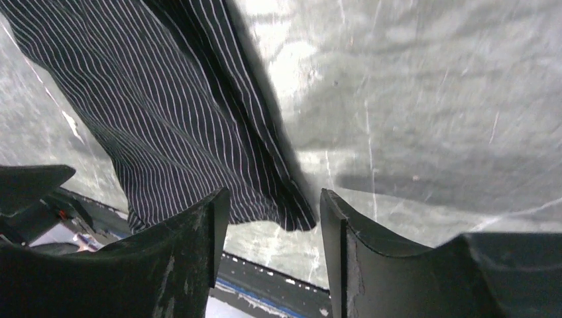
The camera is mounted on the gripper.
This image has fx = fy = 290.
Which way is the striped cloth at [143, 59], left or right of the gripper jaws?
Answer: Left
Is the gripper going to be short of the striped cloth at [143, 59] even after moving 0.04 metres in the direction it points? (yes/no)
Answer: Yes
